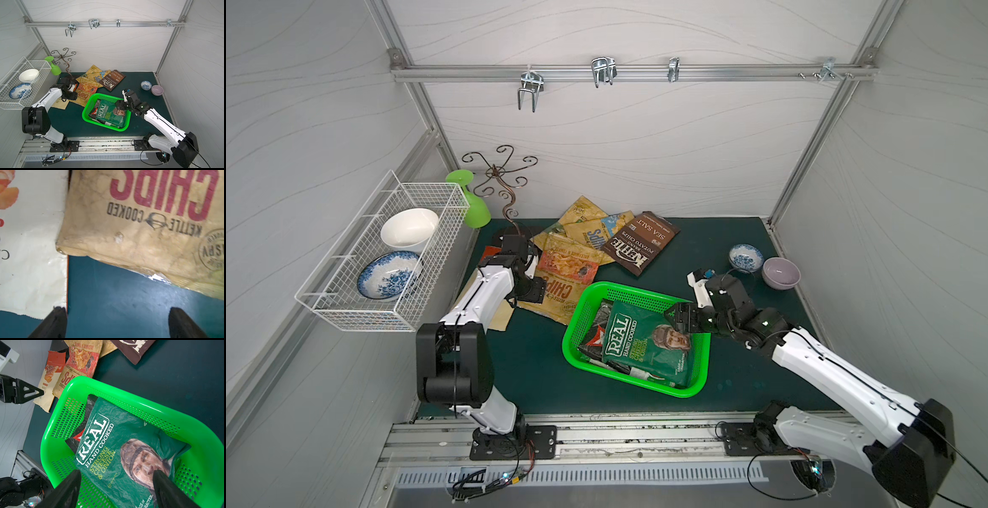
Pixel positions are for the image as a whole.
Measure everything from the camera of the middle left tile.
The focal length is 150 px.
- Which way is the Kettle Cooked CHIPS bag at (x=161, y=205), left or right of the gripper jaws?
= right
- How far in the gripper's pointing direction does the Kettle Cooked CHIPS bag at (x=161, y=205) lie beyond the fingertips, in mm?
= 92
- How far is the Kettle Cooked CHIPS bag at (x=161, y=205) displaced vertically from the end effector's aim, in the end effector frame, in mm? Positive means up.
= 39
